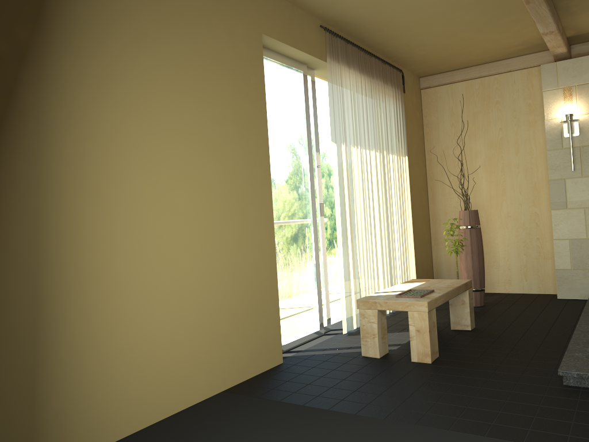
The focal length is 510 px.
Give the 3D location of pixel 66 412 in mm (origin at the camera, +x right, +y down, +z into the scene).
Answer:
(-987, 861, 2207)

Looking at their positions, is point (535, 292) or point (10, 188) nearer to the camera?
point (10, 188)

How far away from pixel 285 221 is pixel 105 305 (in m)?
1.82

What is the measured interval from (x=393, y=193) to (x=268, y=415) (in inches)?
125

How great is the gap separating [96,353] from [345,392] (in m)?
1.36

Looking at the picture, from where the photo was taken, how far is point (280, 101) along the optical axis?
4039 millimetres

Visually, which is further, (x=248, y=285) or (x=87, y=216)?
(x=248, y=285)

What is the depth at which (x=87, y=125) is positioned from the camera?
7.81 ft

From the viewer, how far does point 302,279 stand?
13.6 ft

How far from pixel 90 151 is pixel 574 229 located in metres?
4.71

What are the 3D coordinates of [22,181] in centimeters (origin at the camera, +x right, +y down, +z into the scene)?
(-112, -13, 211)

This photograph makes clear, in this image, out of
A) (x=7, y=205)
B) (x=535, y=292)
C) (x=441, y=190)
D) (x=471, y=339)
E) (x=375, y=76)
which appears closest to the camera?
(x=7, y=205)

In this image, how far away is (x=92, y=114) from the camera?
241 centimetres

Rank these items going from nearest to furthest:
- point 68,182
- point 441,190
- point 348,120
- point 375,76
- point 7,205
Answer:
1. point 7,205
2. point 68,182
3. point 348,120
4. point 375,76
5. point 441,190

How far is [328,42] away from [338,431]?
3.14m

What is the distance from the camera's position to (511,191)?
5.78 metres

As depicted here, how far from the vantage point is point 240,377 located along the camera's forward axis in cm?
317

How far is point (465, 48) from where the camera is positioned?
5323mm

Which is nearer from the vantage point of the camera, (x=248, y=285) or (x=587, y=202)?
(x=248, y=285)

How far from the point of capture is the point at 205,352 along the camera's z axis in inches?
115

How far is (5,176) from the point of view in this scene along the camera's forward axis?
6.74 ft

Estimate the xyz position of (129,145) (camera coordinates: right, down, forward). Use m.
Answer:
(-0.83, -0.34, 2.58)

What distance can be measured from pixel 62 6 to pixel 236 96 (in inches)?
48.0
